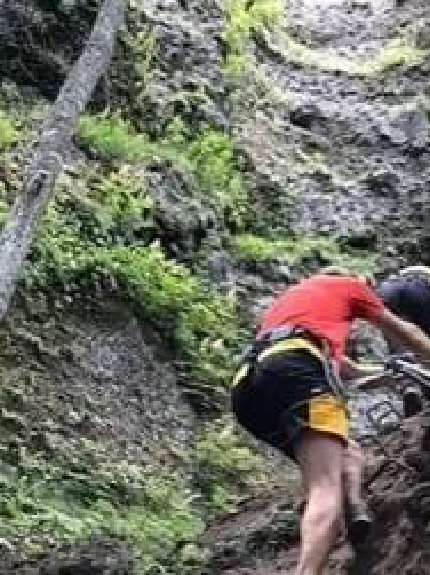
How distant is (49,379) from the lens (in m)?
12.9

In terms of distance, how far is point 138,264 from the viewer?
1450cm

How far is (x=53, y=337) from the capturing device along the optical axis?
13309 millimetres

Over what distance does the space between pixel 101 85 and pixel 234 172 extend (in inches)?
77.8

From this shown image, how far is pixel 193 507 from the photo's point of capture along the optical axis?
481 inches

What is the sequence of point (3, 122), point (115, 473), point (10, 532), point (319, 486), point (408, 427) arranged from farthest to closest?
1. point (3, 122)
2. point (115, 473)
3. point (10, 532)
4. point (408, 427)
5. point (319, 486)

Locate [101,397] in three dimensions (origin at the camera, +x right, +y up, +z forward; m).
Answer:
(-1.09, -1.06, 13.15)

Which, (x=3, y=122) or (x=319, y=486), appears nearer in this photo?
(x=319, y=486)

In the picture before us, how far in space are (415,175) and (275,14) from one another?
15.6ft

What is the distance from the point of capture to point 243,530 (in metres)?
8.63

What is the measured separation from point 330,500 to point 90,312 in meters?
8.00

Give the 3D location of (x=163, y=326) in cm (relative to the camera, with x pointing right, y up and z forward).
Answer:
(-54, -41, 1440)

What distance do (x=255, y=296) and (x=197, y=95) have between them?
3.54 m

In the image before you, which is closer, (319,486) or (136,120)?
(319,486)

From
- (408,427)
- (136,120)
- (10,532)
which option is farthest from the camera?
(136,120)

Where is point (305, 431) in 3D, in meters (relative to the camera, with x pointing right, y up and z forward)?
(0.42, -0.67, 6.32)

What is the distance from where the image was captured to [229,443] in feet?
44.1

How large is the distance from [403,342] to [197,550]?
7.22 ft

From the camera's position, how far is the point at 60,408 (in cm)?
1265

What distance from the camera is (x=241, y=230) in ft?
56.5

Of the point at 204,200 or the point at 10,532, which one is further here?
the point at 204,200

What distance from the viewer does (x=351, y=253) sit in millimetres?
17046

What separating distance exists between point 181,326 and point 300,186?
4609 millimetres
